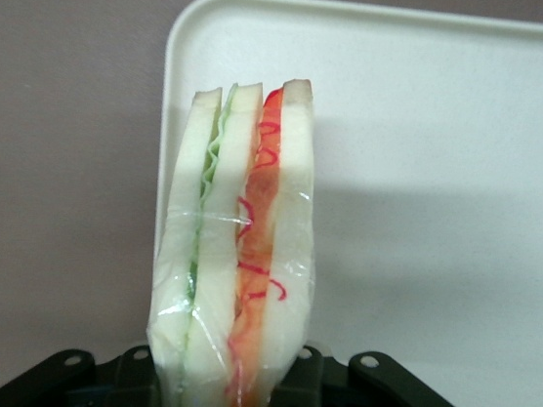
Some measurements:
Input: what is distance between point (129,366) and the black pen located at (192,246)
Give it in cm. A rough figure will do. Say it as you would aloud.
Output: No black pen in view
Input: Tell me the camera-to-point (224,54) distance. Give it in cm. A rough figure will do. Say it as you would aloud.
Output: Twenty-one centimetres
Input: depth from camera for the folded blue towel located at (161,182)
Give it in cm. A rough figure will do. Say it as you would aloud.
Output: Not in the image
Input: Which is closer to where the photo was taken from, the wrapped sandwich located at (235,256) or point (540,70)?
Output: The wrapped sandwich located at (235,256)
